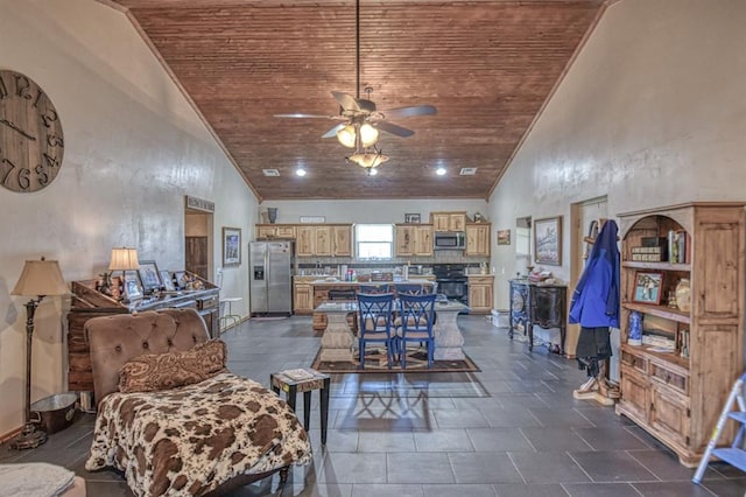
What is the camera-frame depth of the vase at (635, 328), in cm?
377.0
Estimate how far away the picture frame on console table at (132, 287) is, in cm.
468.4
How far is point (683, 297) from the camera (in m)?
3.26
